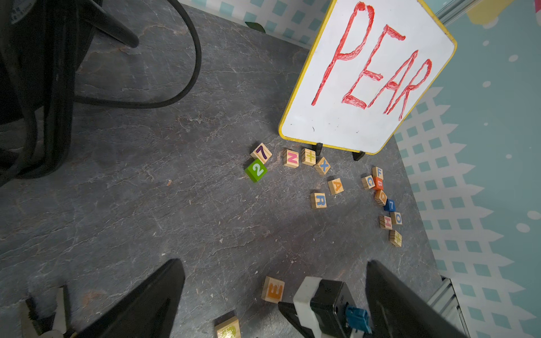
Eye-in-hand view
Query: If I'm looking through this camera, how far away is point [179, 184]?
(a) 14.2 centimeters
(b) 28.2 centimeters
(c) 56.1 centimeters
(d) 111.4 centimeters
Result: (b)
Query: Would point [173, 300] be more than 20 centimeters from the camera in this shot?
(a) No
(b) Yes
Result: (a)
Query: Find which of point [242, 172] and point [452, 272] lies farther from the camera.
(a) point [452, 272]
(b) point [242, 172]
Result: (a)
Query: nearer the camera? point [407, 13] or point [202, 299]
(a) point [407, 13]
(b) point [202, 299]
Result: (b)
